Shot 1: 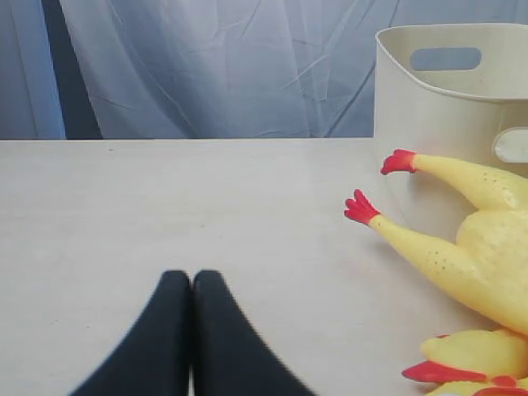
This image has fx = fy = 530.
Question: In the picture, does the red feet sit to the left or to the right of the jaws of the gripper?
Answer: Right

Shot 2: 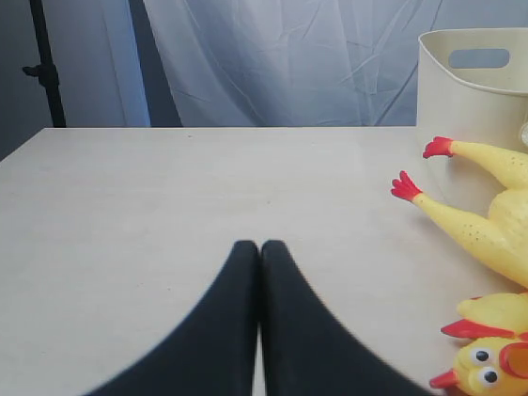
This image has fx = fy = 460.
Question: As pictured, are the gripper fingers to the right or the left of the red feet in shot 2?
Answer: Left

